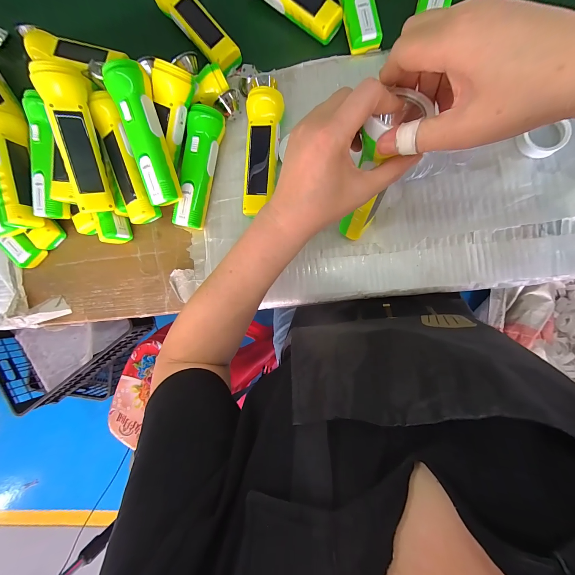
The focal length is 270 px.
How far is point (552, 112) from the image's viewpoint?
150mm

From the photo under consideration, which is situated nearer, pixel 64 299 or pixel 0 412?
pixel 64 299

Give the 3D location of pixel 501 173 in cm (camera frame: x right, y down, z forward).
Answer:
(27.1, -14.4, 34.1)

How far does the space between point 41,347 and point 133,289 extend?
0.938 meters

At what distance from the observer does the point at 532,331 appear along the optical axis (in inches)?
25.99

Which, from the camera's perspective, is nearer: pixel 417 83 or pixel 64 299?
pixel 417 83

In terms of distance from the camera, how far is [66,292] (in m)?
0.428

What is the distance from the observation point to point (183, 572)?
0.128 meters

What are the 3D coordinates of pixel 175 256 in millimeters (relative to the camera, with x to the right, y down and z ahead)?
(-167, -47, 403)

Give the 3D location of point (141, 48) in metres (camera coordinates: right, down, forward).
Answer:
(-0.223, -0.365, 0.411)

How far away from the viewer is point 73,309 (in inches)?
16.50

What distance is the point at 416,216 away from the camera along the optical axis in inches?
14.13

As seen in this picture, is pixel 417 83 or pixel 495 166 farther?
pixel 495 166

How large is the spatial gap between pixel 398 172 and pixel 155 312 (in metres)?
0.368

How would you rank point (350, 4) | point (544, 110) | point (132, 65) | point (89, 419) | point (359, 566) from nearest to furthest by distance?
point (359, 566), point (544, 110), point (132, 65), point (350, 4), point (89, 419)

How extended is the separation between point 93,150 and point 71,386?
98.9cm

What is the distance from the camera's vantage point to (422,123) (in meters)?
0.184

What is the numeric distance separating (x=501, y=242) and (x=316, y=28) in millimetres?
369

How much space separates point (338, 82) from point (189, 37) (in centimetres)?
22.1

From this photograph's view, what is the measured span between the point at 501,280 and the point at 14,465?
1885mm

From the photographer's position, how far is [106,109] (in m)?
0.329

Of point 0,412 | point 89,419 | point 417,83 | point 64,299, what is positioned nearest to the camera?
point 417,83

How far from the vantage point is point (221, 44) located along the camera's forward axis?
1.205 ft
